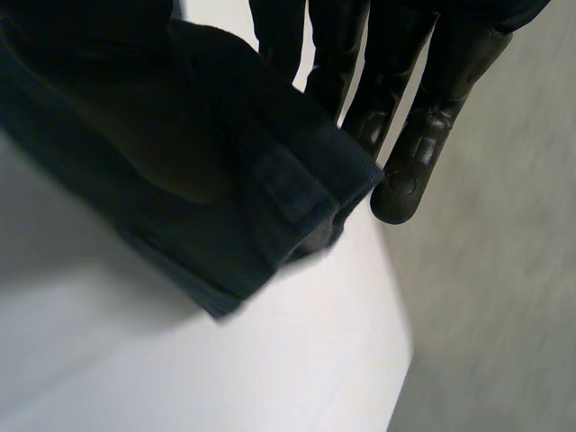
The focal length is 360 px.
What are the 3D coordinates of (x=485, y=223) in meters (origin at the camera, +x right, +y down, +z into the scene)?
(0.332, 0.018, 0.583)

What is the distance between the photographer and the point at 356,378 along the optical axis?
1.789 feet

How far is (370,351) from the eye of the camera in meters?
0.581

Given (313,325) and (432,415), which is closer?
(313,325)

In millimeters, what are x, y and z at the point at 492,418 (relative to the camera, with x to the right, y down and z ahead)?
(383, 379, 647)

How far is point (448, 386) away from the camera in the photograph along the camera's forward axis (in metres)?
0.677

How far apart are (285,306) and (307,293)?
46 millimetres

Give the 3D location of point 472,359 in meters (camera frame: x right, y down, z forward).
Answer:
(0.342, 0.268, 0.643)

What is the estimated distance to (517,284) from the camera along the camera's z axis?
0.579 metres

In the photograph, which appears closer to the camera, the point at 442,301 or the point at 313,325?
the point at 313,325

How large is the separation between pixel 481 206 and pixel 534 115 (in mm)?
153

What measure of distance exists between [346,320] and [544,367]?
1.158 feet

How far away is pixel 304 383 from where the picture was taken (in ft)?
1.496

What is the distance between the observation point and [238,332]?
1.275 feet

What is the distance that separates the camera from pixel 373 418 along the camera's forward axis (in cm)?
56.7

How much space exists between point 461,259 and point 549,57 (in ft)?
1.087

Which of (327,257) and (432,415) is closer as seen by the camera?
(327,257)

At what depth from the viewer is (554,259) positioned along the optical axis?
1.787 ft

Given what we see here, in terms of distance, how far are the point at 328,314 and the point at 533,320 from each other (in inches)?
13.87

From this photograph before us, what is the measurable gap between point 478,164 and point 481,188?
0.040 m

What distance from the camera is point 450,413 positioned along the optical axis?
0.683 metres
